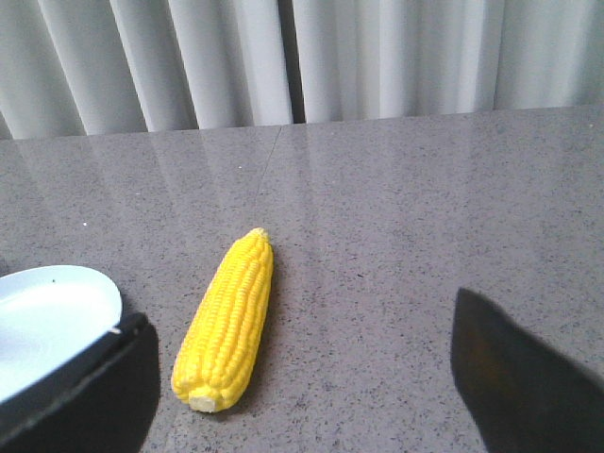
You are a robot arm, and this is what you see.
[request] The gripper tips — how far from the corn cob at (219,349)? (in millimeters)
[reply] 202 millimeters
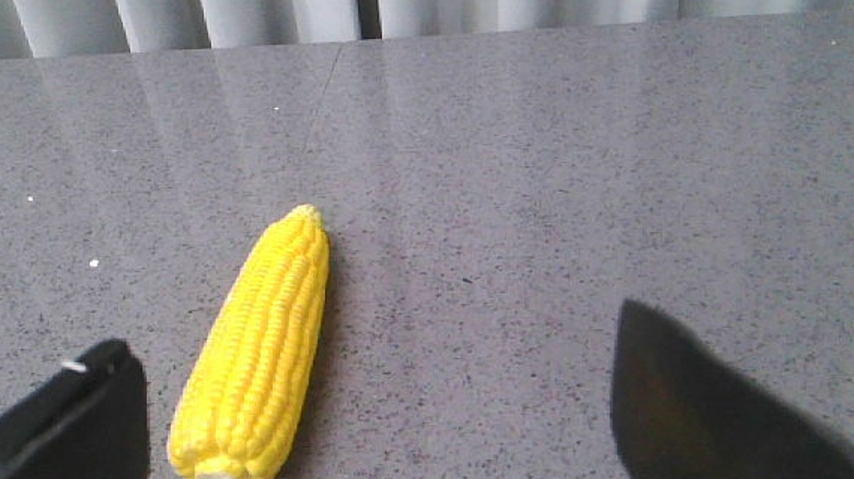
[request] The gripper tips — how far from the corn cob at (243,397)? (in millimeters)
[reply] 201 millimeters
